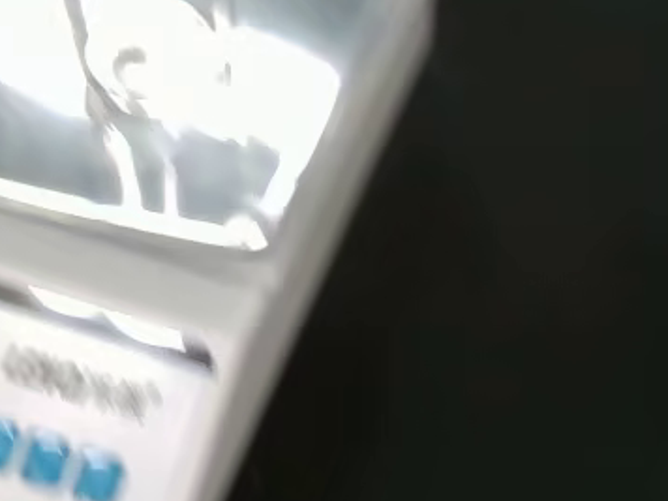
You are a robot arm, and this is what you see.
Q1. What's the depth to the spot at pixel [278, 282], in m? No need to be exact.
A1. Its depth is about 0.33 meters.

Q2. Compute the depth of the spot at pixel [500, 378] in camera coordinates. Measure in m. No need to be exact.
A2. 0.37 meters or so.

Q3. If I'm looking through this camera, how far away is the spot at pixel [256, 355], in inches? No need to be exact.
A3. It's 13 inches away.

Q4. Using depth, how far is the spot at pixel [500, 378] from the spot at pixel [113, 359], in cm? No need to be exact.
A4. Around 13 centimeters.

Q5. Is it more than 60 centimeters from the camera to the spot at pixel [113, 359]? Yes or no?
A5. No

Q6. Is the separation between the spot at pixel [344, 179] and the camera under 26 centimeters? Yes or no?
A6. No

